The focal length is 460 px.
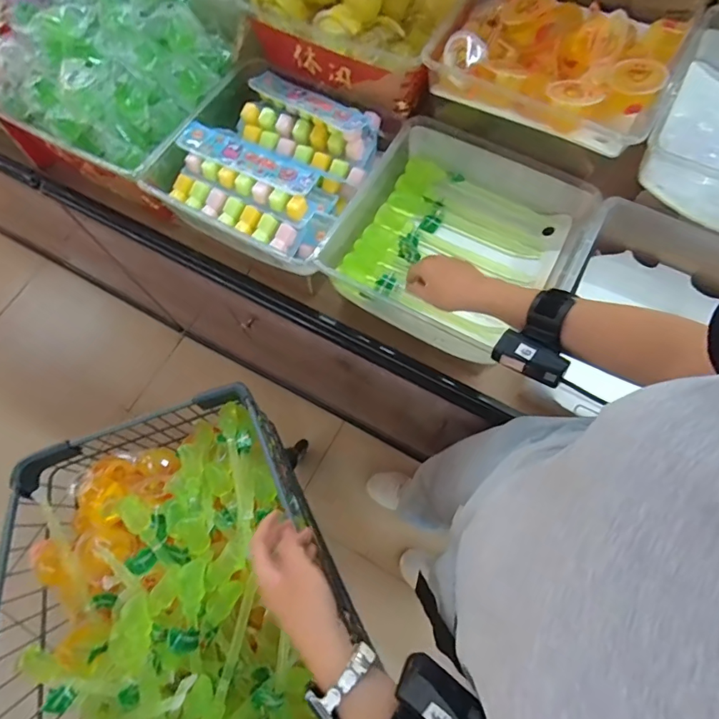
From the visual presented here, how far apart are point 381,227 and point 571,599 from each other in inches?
22.73

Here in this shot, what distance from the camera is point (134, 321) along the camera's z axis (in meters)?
1.772

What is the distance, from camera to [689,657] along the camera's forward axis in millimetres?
167

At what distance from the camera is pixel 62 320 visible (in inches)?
64.84

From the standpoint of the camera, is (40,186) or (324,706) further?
(40,186)

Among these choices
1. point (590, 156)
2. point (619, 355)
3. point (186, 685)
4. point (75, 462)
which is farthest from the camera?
point (75, 462)

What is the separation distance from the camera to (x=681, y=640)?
172mm

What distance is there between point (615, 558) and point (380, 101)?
682 mm

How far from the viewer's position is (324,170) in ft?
2.187

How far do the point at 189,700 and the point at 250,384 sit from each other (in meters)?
0.867

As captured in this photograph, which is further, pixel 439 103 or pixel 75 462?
pixel 75 462

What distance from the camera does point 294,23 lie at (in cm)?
63.4

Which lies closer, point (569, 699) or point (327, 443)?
point (569, 699)

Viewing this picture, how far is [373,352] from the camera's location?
701 mm

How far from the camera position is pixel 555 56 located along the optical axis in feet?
2.056

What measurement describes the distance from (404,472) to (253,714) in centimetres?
78.5

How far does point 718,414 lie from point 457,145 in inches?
23.16

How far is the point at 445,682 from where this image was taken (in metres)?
0.326

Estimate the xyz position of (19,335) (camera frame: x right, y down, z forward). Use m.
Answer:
(-1.167, -0.082, 1.568)

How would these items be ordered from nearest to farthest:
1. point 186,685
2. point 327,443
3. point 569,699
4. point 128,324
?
point 569,699 < point 186,685 < point 327,443 < point 128,324

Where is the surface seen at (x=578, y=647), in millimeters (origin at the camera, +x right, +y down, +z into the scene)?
(96, 127, 201)

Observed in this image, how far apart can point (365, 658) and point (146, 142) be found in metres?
0.733

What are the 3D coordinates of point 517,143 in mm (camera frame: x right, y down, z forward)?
(224, -306, 645)
